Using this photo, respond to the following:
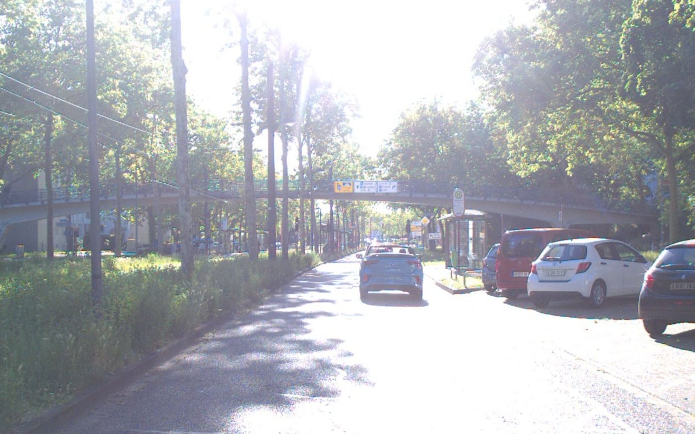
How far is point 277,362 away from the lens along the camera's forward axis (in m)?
11.3

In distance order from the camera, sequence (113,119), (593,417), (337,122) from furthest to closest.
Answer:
1. (337,122)
2. (113,119)
3. (593,417)

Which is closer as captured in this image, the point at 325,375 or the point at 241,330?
the point at 325,375

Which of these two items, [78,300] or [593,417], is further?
[78,300]

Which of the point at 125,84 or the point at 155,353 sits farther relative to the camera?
the point at 125,84

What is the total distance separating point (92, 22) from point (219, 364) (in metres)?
4.50

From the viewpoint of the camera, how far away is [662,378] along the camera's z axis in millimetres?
9995

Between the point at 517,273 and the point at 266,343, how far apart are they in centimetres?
1132

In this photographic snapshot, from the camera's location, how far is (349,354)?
1210 cm

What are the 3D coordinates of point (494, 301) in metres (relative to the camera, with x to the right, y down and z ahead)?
(3.88, 2.13, 23.06)

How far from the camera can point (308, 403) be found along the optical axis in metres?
8.54

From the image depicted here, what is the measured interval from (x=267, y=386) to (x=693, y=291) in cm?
728

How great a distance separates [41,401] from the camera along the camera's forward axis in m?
7.34

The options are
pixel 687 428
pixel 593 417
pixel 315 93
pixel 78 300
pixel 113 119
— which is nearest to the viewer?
pixel 687 428

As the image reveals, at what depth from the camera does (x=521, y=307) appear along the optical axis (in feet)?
67.8

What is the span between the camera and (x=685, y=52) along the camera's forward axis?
24221 mm

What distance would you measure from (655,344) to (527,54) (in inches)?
1130

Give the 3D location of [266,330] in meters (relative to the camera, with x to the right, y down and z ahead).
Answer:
(-1.41, 1.88, 15.18)

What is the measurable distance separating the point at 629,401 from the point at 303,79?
160ft

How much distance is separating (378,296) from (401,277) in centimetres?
210

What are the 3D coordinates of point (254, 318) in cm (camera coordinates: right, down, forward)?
(-185, 193, 1748)

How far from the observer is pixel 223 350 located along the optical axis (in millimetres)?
12478

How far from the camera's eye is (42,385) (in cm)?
770
